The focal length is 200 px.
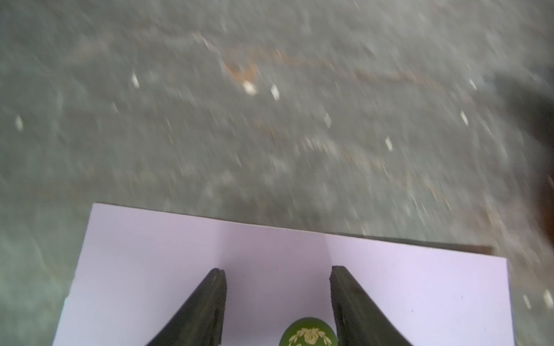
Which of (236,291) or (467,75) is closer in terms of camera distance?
(236,291)

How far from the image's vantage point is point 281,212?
4.02 inches

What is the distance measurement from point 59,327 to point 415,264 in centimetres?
16.5

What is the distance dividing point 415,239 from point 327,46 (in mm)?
113

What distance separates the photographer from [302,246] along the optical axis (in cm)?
10.2

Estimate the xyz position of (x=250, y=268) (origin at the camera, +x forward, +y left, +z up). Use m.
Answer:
(0.097, 0.013, -0.042)

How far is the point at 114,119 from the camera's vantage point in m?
0.095

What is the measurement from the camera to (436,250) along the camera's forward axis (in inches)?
4.38

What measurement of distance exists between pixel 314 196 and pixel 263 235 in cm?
3.2

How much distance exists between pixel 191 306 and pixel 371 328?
2.31 inches

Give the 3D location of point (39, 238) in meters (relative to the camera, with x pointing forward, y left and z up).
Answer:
(0.086, 0.101, -0.026)

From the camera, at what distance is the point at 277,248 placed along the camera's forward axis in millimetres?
100

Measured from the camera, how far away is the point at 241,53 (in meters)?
0.107

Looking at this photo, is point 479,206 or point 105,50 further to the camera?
point 479,206

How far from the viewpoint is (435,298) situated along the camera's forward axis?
0.354 feet

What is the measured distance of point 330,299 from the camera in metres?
0.100
